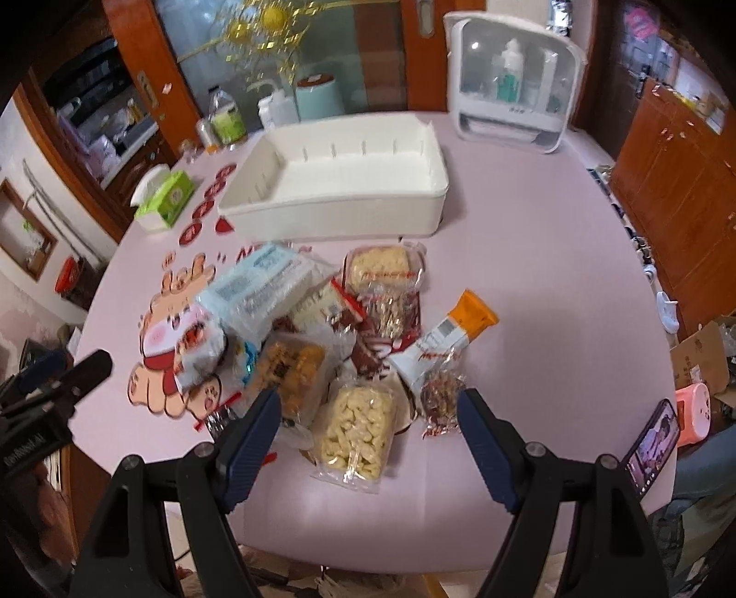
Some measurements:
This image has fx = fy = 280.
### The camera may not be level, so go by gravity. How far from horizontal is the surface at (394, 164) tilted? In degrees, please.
3°.

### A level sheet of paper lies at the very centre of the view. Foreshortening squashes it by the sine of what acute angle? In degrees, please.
60°.

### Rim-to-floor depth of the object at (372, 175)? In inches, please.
3 inches.

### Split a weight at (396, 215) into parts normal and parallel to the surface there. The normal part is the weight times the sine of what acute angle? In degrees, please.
6°.

